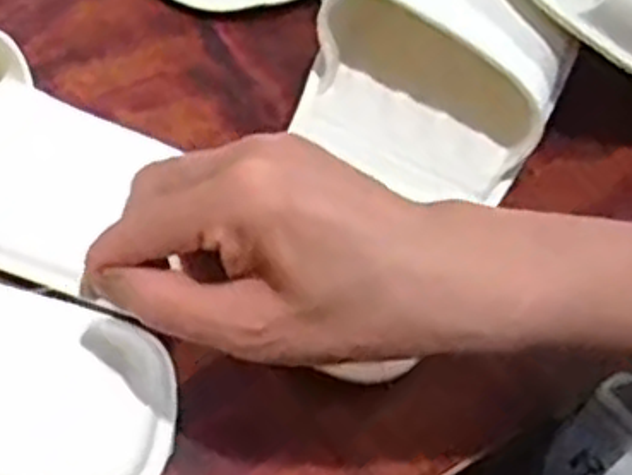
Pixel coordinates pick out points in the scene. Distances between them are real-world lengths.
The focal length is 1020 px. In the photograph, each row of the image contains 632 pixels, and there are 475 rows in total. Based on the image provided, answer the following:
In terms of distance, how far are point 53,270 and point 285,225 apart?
133 mm

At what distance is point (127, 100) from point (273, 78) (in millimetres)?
71

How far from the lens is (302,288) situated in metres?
0.308

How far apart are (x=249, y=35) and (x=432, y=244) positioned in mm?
211

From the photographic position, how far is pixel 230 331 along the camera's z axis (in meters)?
0.318

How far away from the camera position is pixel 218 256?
0.316 m

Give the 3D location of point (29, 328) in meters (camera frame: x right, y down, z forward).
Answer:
(-0.109, 0.035, 0.379)

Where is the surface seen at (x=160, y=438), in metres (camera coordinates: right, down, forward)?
(-0.058, 0.075, 0.377)

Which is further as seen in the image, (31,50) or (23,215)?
(31,50)

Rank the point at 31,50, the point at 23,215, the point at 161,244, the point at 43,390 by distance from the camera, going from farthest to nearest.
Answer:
1. the point at 31,50
2. the point at 23,215
3. the point at 43,390
4. the point at 161,244

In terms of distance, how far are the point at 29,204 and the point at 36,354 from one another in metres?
0.068

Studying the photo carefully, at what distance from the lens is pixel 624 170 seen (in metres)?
0.513

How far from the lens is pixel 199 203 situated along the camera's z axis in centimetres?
30.9

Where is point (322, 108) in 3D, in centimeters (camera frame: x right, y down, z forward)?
(0.3, -5.9, 47.0)

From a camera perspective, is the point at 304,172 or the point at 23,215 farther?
the point at 23,215

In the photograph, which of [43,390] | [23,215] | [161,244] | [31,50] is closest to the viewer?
[161,244]

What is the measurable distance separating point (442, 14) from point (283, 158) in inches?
6.05

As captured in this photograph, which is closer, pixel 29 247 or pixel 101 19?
pixel 29 247

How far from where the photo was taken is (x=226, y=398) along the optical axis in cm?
40.0

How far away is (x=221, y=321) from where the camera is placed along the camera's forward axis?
31.7 centimetres

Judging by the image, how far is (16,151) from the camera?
422mm

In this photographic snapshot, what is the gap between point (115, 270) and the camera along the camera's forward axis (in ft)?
1.086

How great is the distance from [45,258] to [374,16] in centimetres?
17.5
